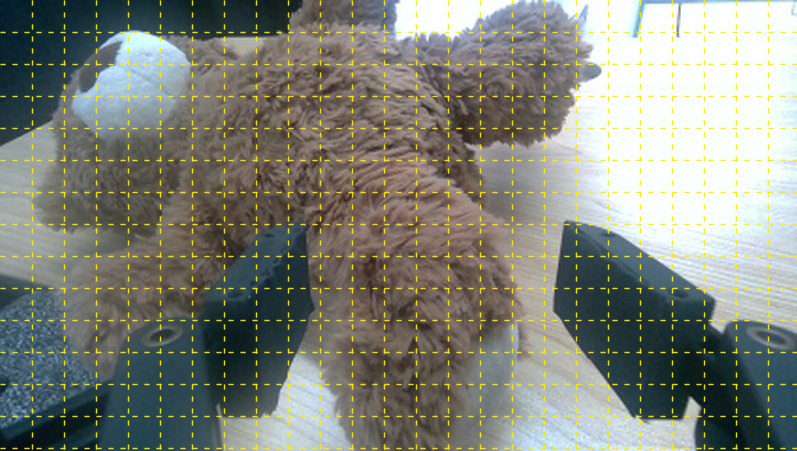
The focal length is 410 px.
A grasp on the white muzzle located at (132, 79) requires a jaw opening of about 51 millimetres.
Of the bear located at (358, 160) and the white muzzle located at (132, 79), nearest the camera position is the bear.
